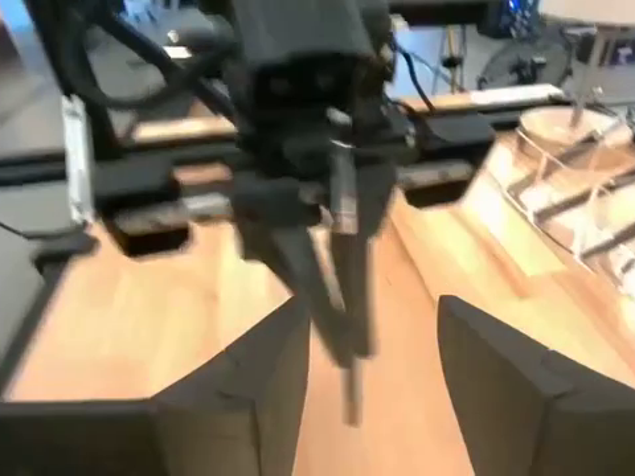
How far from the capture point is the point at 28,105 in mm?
3372

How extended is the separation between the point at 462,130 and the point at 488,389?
0.485ft

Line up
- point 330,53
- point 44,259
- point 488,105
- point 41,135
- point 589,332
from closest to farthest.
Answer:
1. point 330,53
2. point 589,332
3. point 44,259
4. point 488,105
5. point 41,135

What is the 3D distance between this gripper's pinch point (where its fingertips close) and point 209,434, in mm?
72

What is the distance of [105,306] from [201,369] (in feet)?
1.20

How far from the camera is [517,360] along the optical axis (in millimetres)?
70

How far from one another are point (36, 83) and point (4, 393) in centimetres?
436.8

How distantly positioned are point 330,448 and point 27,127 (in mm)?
3483

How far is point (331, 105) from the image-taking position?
19.7 cm

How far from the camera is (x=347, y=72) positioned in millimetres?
171

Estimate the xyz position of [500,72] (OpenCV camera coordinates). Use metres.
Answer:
(1.139, -1.029, 2.611)

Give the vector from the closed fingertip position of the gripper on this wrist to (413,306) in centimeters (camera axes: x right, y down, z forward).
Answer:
(6.6, 3.9, 25.4)

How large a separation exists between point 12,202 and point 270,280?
1.335 ft

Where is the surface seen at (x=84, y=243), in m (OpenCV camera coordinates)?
(-0.242, 0.006, 0.456)

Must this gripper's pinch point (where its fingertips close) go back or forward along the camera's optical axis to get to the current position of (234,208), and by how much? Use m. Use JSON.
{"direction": "forward", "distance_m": 0.076}

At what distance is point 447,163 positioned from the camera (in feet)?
0.70

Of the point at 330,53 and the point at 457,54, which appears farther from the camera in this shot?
the point at 457,54

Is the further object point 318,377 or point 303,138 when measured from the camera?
point 318,377

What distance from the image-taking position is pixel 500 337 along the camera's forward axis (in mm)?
79

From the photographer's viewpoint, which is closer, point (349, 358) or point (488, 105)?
point (349, 358)

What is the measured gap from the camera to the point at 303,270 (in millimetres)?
175

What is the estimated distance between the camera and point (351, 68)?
16.8cm

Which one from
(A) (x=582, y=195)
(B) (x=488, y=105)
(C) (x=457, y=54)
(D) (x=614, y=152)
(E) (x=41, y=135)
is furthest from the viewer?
(E) (x=41, y=135)

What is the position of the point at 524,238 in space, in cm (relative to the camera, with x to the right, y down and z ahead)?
(21.0, 0.1, 42.5)

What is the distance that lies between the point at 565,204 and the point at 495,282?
0.410 feet

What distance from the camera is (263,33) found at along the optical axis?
0.505 ft

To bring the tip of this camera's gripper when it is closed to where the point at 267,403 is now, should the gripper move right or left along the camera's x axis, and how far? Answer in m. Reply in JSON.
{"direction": "left", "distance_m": 0.023}
